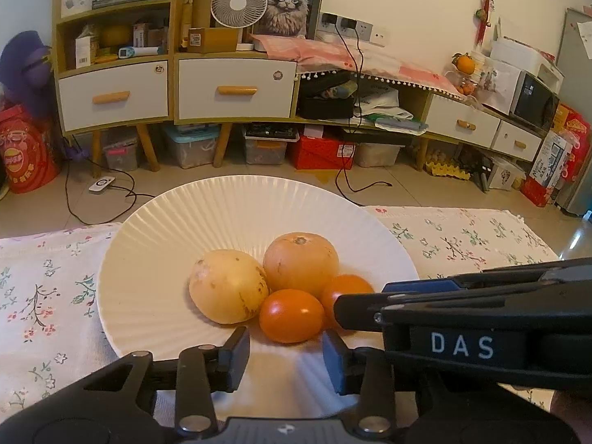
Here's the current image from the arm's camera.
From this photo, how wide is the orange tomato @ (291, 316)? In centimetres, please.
4
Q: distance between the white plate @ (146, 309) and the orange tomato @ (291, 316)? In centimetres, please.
9
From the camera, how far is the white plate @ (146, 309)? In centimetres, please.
17
